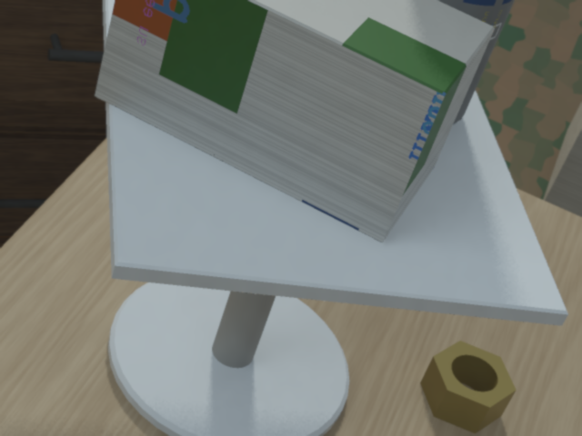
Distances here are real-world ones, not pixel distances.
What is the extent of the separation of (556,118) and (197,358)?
2.032m

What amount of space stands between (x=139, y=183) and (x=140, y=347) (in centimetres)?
15.5

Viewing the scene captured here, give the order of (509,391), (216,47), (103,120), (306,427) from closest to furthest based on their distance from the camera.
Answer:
(216,47) → (306,427) → (509,391) → (103,120)

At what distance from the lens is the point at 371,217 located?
0.462 m

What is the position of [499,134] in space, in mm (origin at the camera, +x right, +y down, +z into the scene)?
(405, -162, 2416)

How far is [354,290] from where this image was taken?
44.3 centimetres

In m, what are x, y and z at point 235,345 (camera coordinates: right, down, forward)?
(-0.026, 0.060, 0.587)

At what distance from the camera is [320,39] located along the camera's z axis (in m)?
0.433

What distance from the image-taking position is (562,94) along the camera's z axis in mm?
2607

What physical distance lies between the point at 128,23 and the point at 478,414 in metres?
0.271

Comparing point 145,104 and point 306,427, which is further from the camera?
point 306,427

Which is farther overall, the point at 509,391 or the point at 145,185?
the point at 509,391

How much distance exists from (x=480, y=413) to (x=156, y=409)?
0.160 m

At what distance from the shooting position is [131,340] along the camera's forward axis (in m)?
0.592

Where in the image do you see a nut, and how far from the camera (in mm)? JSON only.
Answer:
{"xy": [474, 375], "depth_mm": 638}

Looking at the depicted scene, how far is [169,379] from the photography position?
22.83 inches

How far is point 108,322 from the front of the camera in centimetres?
60.8

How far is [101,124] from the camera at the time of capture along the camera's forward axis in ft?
4.892
